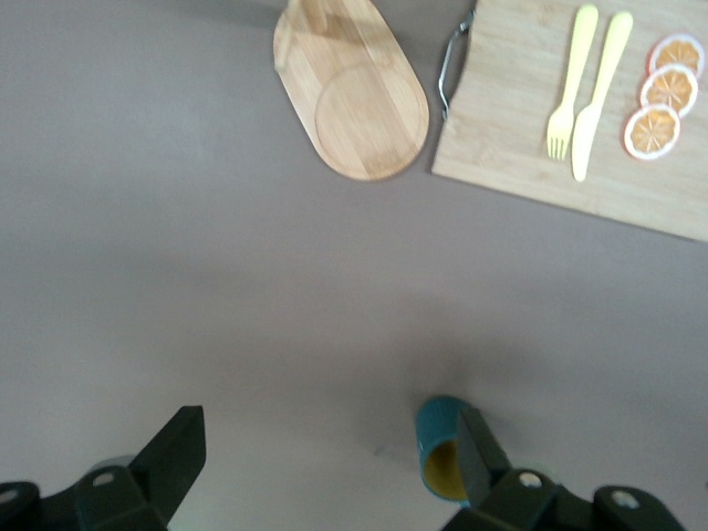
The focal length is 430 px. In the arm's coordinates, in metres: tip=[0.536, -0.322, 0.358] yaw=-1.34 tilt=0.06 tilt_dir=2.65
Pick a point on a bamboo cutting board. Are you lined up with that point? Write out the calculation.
Bamboo cutting board: pixel (492, 141)
Where the gripper would land: (360, 282)
Gap right in the image ≈ 0.151 m
Gap up in the image ≈ 0.162 m
Image right, in the arm's axes = (cos(yaw), sin(yaw)) = (cos(-1.34), sin(-1.34)) = (0.229, -0.973)
Image up, in the arm's axes = (-sin(yaw), cos(yaw)) = (0.973, 0.229)
Move = gap right × image right + gap up × image up = 0.151 × (0.229, -0.973) + 0.162 × (0.973, 0.229) = (0.192, -0.110) m
New position = tip + move = (0.536, -0.322) + (0.192, -0.110) = (0.728, -0.432) m
Distance to move = √(0.192² + (-0.110)²) = 0.221 m
Lined up (within 0.02 m)? 0.221 ≥ 0.02, so no
